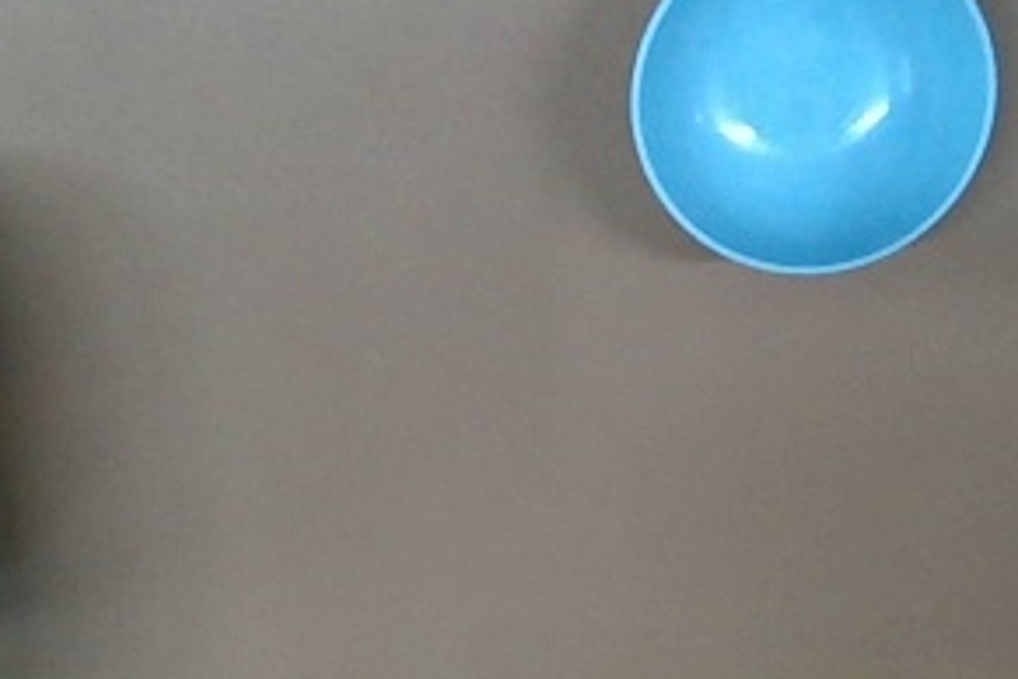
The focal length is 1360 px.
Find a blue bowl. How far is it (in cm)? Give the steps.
Pixel: (813, 78)
Opposite edges: (634, 92), (995, 92)
Span in the image = 995 - 634 = 361 px
True span: about 13.5 cm
Depth = focal length * true span / span in the image = 1360 * 13.5 / 361 = 50.9 cm
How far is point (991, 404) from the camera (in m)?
0.60
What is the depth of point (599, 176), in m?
0.57
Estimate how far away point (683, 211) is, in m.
0.52
